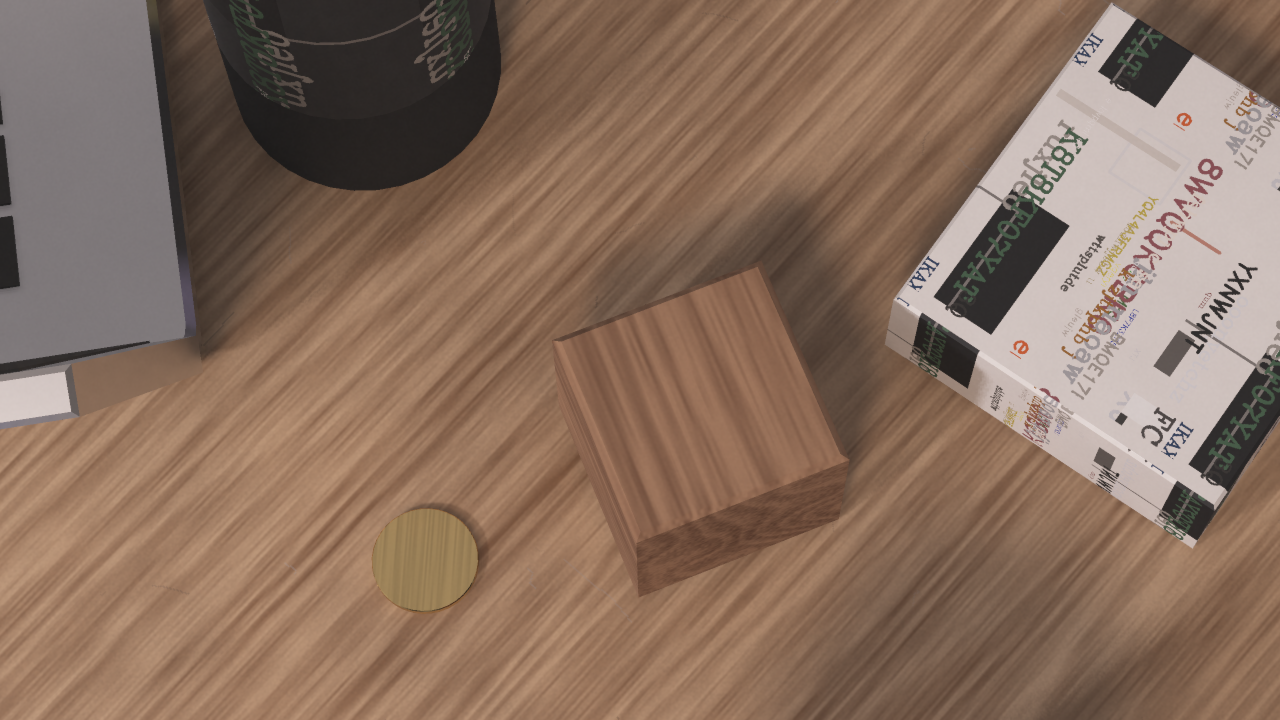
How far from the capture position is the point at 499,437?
68.1 cm

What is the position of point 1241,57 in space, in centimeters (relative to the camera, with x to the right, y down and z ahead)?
(13.4, -6.7, 70.8)

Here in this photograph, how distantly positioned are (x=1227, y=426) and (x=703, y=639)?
11.7 centimetres

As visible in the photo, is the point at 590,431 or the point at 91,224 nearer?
the point at 590,431

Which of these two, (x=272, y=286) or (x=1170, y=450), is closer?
(x=1170, y=450)

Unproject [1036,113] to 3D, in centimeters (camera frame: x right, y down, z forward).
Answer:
(8.4, -5.2, 67.1)

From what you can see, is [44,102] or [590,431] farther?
[44,102]

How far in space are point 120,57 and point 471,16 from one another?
91 mm

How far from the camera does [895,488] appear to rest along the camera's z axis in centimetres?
67.6

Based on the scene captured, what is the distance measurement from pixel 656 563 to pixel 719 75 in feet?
0.398

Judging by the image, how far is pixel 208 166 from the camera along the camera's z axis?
702mm

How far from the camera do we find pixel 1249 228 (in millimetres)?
662

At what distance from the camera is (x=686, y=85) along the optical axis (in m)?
0.707

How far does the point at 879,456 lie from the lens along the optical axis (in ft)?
2.226

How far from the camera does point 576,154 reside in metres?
0.702

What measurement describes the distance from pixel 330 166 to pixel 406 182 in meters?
0.020

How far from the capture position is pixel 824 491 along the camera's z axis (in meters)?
0.647

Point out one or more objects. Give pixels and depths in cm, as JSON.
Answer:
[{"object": "box", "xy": [1120, 277], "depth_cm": 65.9}, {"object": "coin", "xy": [425, 561], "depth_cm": 67.0}]
